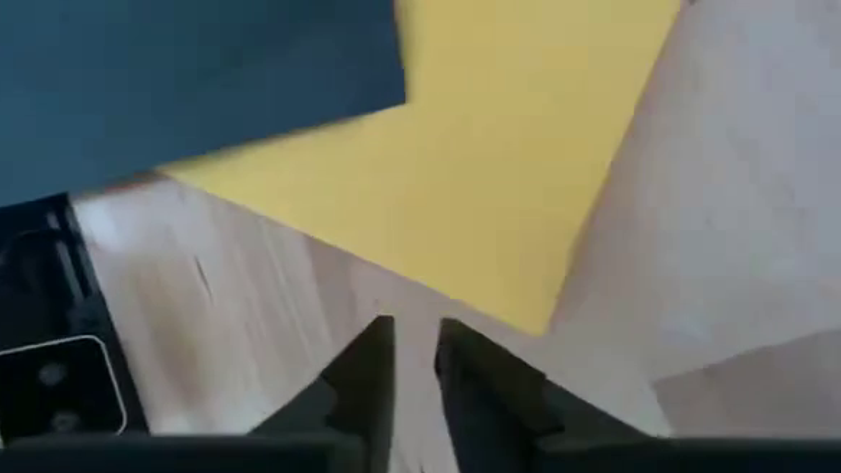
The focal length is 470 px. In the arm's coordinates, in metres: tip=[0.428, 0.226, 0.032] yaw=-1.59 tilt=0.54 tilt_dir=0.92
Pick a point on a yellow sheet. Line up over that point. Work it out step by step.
Yellow sheet: at (446, 186)
Spot straight below the gripper: (468, 313)
Error right in the image ≈ -0.008 m
Error up in the image ≈ 0.039 m
Image right, in the arm's axes = (cos(yaw), sin(yaw)) = (cos(-1.59), sin(-1.59)) = (-0.019, -1.000)
Image up, in the arm's axes = (-sin(yaw), cos(yaw)) = (1.000, -0.019)
Move = error right * image right + error up * image up = -0.008 * (-0.019, -1.000) + 0.039 * (1.000, -0.019) = (0.039, 0.007) m
Goal = tip + move = (0.428, 0.226) + (0.039, 0.007) = (0.467, 0.233) m
Length of the move = sqrt(0.039^2 + 0.007^2) = 0.040 m
Lined up before the move (within 0.02 m)? 0.040 >= 0.02, so no
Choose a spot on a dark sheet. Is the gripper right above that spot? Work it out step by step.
Dark sheet: at (108, 86)
Spot straight below the gripper: (468, 313)
Error right in the image ≈ -0.152 m
Error up in the image ≈ 0.086 m
Image right, in the arm's axes = (cos(yaw), sin(yaw)) = (cos(-1.59), sin(-1.59)) = (-0.019, -1.000)
Image up, in the arm's axes = (-sin(yaw), cos(yaw)) = (1.000, -0.019)
Move = error right * image right + error up * image up = -0.152 * (-0.019, -1.000) + 0.086 * (1.000, -0.019) = (0.089, 0.150) m
Goal = tip + move = (0.428, 0.226) + (0.089, 0.150) = (0.517, 0.376) m
Length of the move = sqrt(0.089^2 + 0.150^2) = 0.174 m
Lined up (within 0.02 m)? 0.174 >= 0.02, so no
